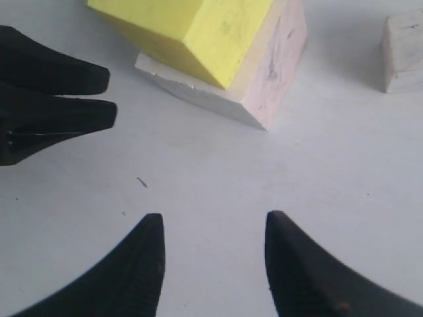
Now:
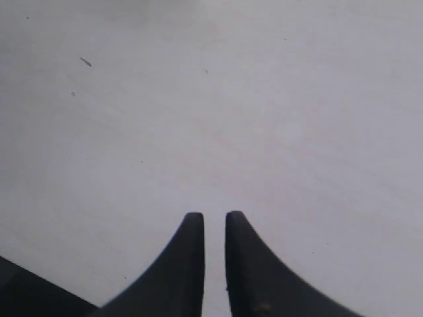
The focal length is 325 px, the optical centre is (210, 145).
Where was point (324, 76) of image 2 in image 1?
[418, 247]
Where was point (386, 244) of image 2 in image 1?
out of view
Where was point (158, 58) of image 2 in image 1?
[217, 190]
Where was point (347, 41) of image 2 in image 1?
out of view
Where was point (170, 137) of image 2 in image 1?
[222, 283]
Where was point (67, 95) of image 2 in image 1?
[118, 214]
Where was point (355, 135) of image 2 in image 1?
out of view
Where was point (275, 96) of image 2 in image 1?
[353, 260]
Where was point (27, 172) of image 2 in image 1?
hidden
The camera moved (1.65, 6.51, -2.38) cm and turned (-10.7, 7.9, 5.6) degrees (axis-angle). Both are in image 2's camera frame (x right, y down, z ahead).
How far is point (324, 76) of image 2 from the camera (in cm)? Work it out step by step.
In image 1: (418, 247)
Lens distortion: small
Without the rotation = (418, 247) rotated by (10.7, -7.9, -5.6) degrees = (359, 162)
Parallax in y = 162 − 76 = 86 px
Pixels from centre = 162 − 145 = 17 px
Depth = (focal length × move down − pixels from centre × move ahead) ÷ parallax = (325 × 6.51 − 17 × (-2.38)) ÷ 86 = (2115.75 − (-40.46)) ÷ 86 = 2156.21 ÷ 86 = 25.1 cm
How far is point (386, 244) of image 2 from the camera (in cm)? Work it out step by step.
In image 1: out of view, so can't triangulate
Estimated depth ≈ 25.1 cm
